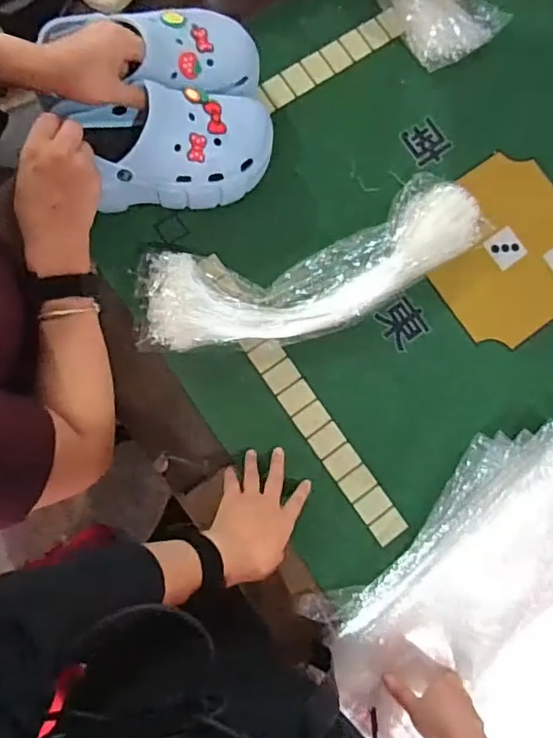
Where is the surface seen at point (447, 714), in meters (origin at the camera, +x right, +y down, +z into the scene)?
(0.161, 0.325, 0.511)

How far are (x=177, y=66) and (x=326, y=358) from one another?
36.8cm

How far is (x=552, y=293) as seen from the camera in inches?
26.76

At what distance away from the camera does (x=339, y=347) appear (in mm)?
702

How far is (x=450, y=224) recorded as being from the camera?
63.6cm

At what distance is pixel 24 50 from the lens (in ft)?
1.72

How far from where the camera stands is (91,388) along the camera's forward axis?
549mm

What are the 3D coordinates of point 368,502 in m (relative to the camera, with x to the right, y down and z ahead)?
(0.107, 0.156, 0.636)

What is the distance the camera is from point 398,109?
69.9 cm

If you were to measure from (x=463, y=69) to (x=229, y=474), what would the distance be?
23.65 inches

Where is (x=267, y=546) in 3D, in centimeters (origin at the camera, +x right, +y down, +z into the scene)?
(-0.9, 16.3, 50.7)

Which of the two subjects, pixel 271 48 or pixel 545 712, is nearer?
pixel 545 712

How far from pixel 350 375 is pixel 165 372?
0.23 m

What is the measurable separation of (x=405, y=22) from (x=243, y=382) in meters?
0.50

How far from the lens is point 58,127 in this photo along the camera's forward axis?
539mm

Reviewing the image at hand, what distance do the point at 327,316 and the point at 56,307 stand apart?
0.29 m

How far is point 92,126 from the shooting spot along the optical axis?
0.59 m

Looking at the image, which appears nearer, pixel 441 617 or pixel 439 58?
pixel 441 617

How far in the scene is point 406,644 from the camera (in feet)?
1.93

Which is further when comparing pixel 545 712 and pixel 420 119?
pixel 420 119

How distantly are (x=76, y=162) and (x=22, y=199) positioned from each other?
0.06m
